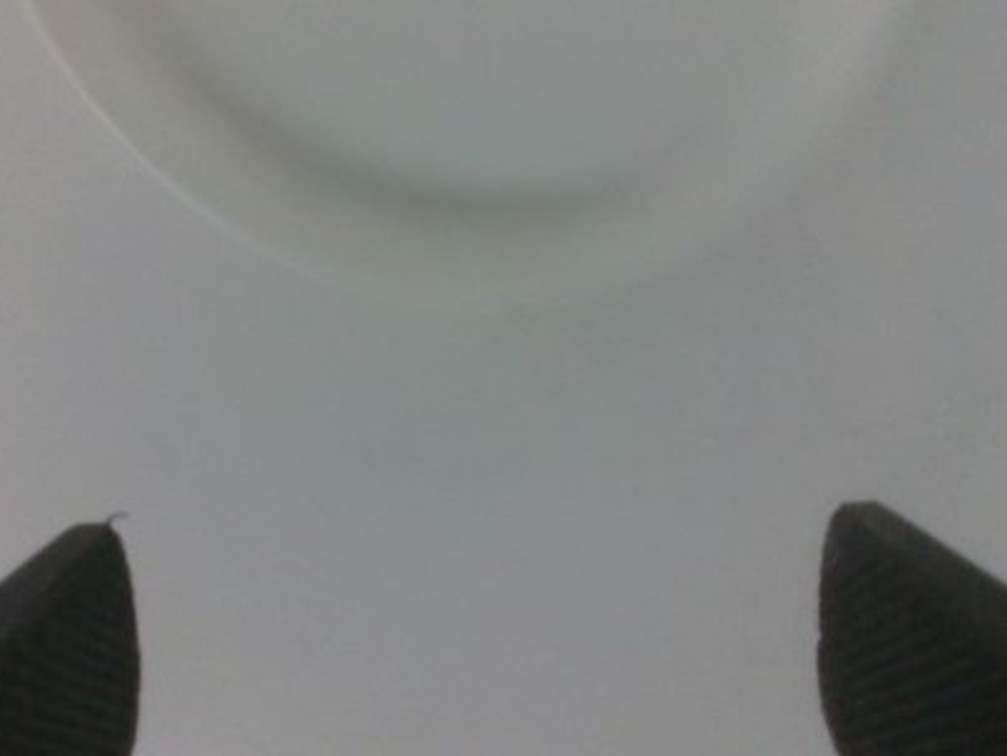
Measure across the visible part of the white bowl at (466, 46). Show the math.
True span: about 17.1 cm
Edges: (83, 85), (861, 85)
Apparent span = 861 - 83 = 778 px
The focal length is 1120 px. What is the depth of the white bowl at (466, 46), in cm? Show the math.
Depth = focal length * true span / apparent span = 1120 * 17.1 / 778 = 24.6 cm
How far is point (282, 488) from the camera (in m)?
0.258
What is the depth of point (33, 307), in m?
0.250
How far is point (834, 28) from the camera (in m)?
0.250
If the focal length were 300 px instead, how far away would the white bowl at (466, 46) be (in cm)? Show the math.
Depth = focal length * true span / apparent span = 300 * 17.1 / 778 = 6.6 cm
